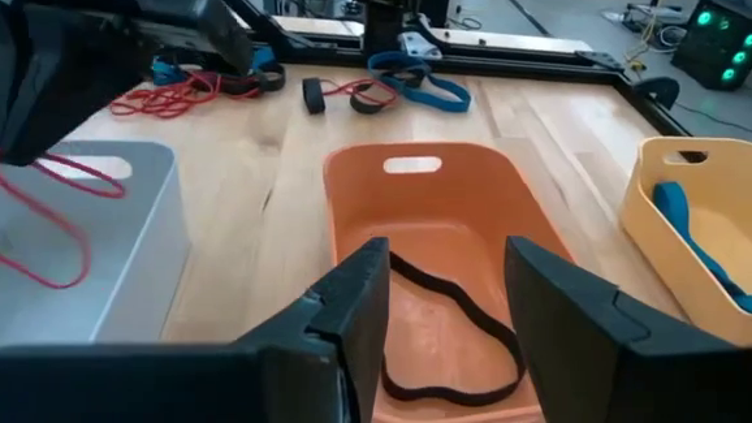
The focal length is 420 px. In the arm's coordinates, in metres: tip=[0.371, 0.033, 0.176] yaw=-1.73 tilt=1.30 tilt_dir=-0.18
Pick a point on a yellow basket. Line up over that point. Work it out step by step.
Yellow basket: at (751, 193)
Spot straight below the gripper: below the image
Offset right in the image ~ 0.329 m
Offset up in the image ~ 0.237 m
Image right, in the arm's axes = (cos(yaw), sin(yaw)) = (cos(-1.73), sin(-1.73)) = (-0.159, -0.987)
Image up, in the arm's axes = (-sin(yaw), cos(yaw)) = (0.987, -0.159)
Move = offset right * image right + offset up * image up = 0.329 * (-0.159, -0.987) + 0.237 * (0.987, -0.159) = (0.182, -0.362) m
Goal = tip + move = (0.371, 0.033) + (0.182, -0.362) = (0.553, -0.329) m
Distance to move = sqrt(0.182**2 + (-0.362)**2) = 0.405 m
Lined up before moving (within 0.02 m)? 0.405 >= 0.02, so no
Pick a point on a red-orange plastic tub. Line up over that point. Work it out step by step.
Red-orange plastic tub: at (448, 208)
Spot straight below the gripper: below the image
Offset right in the image ~ 0.042 m
Offset up in the image ~ 0.206 m
Image right, in the arm's axes = (cos(yaw), sin(yaw)) = (cos(-1.73), sin(-1.73)) = (-0.159, -0.987)
Image up, in the arm's axes = (-sin(yaw), cos(yaw)) = (0.987, -0.159)
Move = offset right * image right + offset up * image up = 0.042 * (-0.159, -0.987) + 0.206 * (0.987, -0.159) = (0.197, -0.074) m
Goal = tip + move = (0.371, 0.033) + (0.197, -0.074) = (0.568, -0.041) m
Distance to move = sqrt(0.197**2 + (-0.074)**2) = 0.210 m
Lined up before moving (within 0.02 m)? 0.210 >= 0.02, so no
